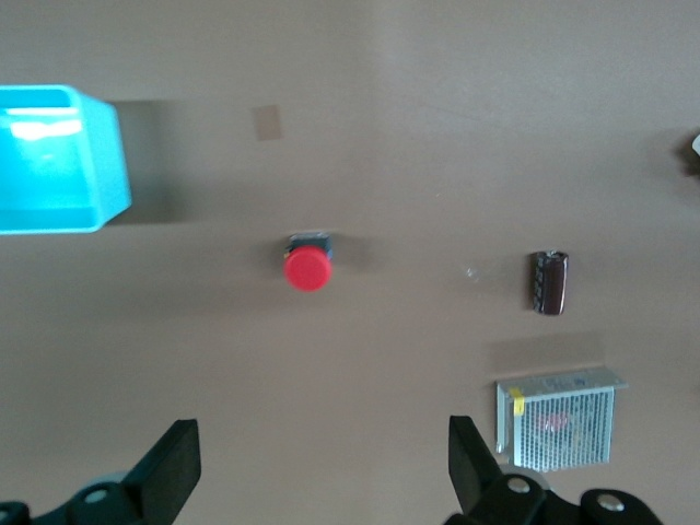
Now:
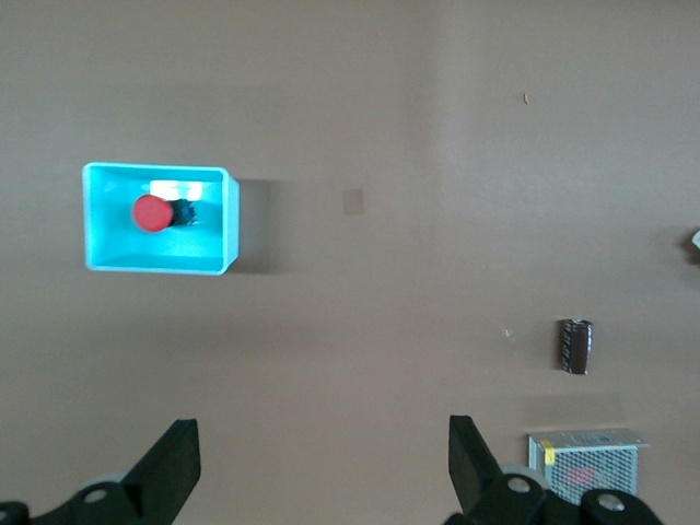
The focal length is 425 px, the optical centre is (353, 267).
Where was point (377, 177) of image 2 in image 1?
[295, 87]
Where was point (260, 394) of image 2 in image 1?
[185, 363]
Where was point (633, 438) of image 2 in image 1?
[611, 377]
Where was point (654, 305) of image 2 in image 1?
[641, 228]
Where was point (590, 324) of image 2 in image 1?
[566, 256]
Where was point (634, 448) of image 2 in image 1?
[612, 391]
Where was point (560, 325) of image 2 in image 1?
[531, 259]
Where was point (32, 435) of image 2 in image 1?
out of view
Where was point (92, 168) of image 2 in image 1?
out of view
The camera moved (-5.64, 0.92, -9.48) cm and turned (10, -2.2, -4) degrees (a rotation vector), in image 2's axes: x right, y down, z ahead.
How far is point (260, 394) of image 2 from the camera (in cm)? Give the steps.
Match in image 1: (185, 363)
Lens distortion: small
With the camera's turn undone = (185, 363) rotated by (-10, 2.2, 4) degrees = (186, 431)
Disparity in x = 186 - 260 = -74 px
Pixels from centre = 186 - 353 = -167 px
Depth = (focal length * move right - pixels from centre * move ahead) / disparity = (425 * (-5.64) - (-167) * (-9.48)) / (-74) = (-2397 - 1583.16) / (-74) = -3980.16 / (-74) = 53.8 cm
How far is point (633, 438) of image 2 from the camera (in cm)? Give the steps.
Match in image 1: (611, 377)
Lens distortion: small
With the camera's turn undone = (611, 377) rotated by (-10, 2.2, 4) degrees = (641, 485)
Disparity in y = 485 - 438 = 47 px
Pixels from centre = 485 - 267 = 218 px
Depth = (focal length * move down - pixels from centre * move ahead) / disparity = (425 * 0.92 - 218 * (-9.48)) / 47 = (391 - (-2066.64)) / 47 = 2457.64 / 47 = 52.3 cm
